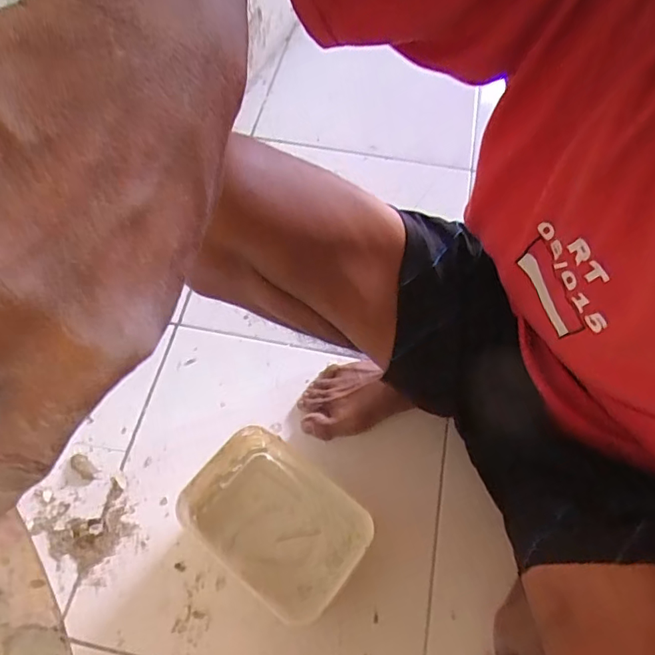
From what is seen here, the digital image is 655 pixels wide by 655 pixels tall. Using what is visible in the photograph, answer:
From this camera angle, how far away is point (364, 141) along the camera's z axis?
38.34 inches

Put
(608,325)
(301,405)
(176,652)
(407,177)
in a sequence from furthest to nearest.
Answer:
(407,177) > (301,405) > (176,652) > (608,325)

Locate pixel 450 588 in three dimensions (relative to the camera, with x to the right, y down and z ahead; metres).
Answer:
(0.143, 0.303, 0.604)

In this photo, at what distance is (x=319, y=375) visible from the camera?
71.7 centimetres

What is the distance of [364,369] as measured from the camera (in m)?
0.696

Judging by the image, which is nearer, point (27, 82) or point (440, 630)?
point (27, 82)

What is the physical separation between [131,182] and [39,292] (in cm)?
3.1

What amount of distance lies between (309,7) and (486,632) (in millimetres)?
628

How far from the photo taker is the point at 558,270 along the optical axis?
30.7 cm

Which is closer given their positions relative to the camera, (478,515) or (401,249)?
(401,249)

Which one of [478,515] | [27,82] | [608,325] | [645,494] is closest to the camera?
[27,82]

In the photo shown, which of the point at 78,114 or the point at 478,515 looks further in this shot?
the point at 478,515

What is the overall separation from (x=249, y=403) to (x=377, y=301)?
30.7 centimetres

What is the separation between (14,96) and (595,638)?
41.9cm

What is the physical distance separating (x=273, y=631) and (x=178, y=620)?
0.352ft

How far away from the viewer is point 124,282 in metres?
0.114

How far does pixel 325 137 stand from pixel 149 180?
0.895 m

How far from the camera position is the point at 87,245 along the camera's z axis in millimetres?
109

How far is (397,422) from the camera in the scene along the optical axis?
0.747m

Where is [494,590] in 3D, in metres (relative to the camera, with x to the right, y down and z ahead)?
(0.193, 0.304, 0.600)

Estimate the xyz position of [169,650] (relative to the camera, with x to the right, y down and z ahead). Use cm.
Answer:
(-17.4, 35.4, 57.1)

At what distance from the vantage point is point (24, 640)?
175mm

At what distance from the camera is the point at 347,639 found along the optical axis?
57.9 centimetres
